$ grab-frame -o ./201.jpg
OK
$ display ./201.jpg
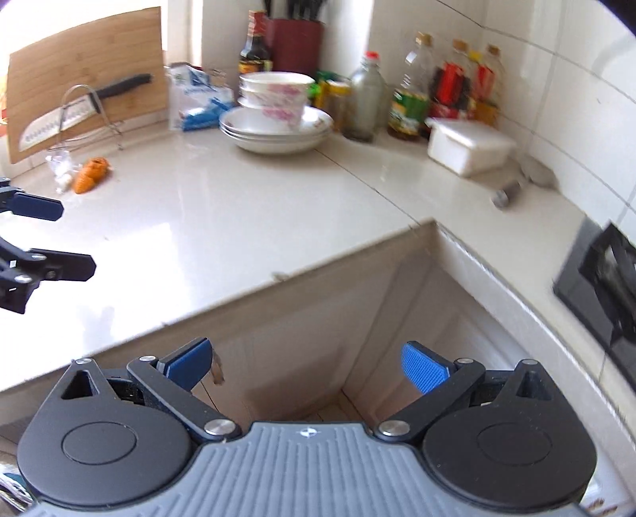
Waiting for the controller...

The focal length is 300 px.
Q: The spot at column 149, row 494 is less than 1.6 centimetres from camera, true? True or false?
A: false
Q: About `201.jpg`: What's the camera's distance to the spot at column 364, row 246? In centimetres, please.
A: 29.7 centimetres
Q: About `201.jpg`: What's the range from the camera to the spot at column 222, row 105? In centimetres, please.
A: 49.5 centimetres
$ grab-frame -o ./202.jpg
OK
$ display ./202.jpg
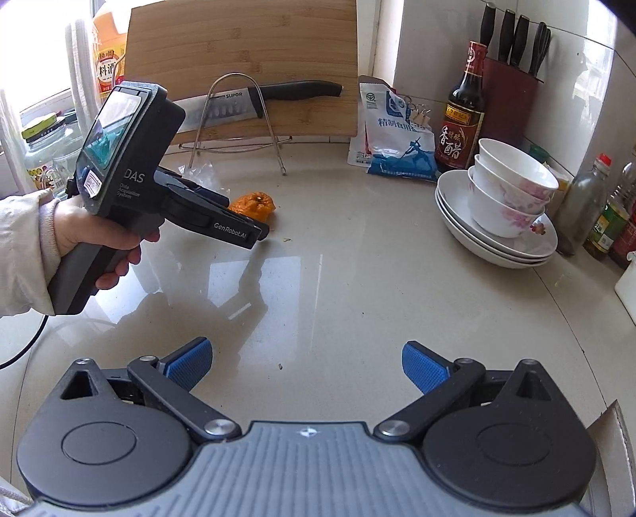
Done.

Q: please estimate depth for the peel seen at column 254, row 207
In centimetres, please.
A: 30.8 centimetres
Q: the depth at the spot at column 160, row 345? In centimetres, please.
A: 22.1 centimetres
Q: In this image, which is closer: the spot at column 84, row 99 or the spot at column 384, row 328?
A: the spot at column 384, row 328
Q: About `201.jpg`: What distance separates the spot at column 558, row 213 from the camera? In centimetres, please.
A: 44.9 centimetres
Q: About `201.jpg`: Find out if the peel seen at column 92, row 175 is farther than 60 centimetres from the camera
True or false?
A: false
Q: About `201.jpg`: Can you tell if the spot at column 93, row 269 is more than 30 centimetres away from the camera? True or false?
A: false
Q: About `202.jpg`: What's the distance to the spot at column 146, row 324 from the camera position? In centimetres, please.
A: 23.3 centimetres
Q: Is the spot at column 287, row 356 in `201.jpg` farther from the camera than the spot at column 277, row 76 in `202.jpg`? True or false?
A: true
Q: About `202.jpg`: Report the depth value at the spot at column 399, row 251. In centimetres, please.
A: 31.4 centimetres
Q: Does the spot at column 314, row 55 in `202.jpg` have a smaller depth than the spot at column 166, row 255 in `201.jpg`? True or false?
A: false
